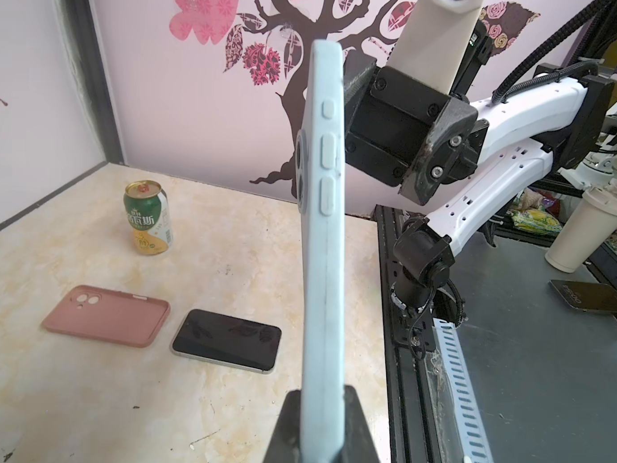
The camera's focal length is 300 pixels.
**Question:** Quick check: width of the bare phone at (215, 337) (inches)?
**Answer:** ~2.7 in.

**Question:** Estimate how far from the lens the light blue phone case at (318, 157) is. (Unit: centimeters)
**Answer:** ~9.0 cm.

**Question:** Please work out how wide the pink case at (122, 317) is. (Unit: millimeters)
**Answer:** ~80 mm.

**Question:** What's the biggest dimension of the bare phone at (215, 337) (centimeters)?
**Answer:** ~14.8 cm.

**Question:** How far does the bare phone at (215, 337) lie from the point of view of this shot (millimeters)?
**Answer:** ~443 mm.

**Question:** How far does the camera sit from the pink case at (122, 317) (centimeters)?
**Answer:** ~44.8 cm.

